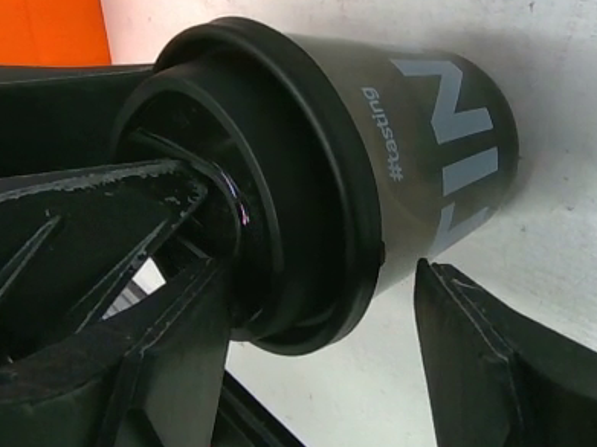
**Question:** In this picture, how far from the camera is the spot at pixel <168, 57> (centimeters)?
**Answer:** The spot at pixel <168, 57> sits about 15.9 cm away.

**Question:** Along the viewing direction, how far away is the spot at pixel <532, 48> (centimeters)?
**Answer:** Looks like 18.2 cm.

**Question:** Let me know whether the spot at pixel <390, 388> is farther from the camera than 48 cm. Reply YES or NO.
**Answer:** NO

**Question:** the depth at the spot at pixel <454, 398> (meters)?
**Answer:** About 0.121 m from the camera.

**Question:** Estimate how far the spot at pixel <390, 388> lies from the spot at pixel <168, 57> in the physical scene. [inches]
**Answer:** Straight line: 7.8 in.

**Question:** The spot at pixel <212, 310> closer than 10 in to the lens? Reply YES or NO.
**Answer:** YES

